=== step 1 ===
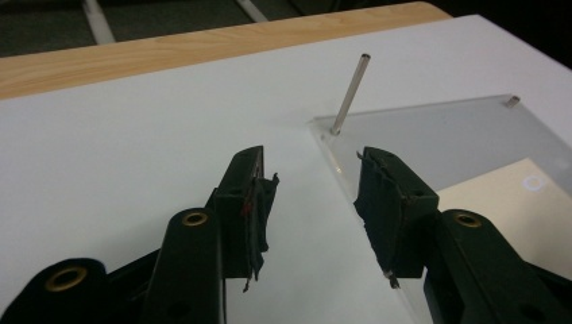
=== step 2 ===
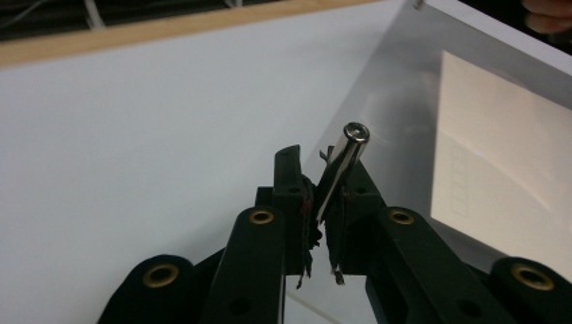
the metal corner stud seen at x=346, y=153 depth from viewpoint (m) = 0.076
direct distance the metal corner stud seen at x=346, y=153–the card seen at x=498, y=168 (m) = 0.243
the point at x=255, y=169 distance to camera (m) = 0.217
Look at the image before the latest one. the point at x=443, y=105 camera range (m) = 0.295
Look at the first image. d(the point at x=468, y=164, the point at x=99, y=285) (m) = 0.271
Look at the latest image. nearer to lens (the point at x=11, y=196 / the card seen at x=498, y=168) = point at x=11, y=196
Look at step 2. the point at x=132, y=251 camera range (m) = 0.167
